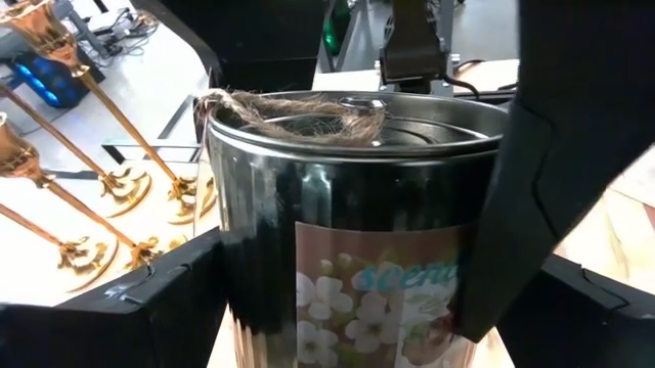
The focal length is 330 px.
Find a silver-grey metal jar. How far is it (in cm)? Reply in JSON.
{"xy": [387, 190], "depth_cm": 5.8}
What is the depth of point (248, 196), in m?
0.067
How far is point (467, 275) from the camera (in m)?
0.068
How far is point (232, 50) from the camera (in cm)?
11.3
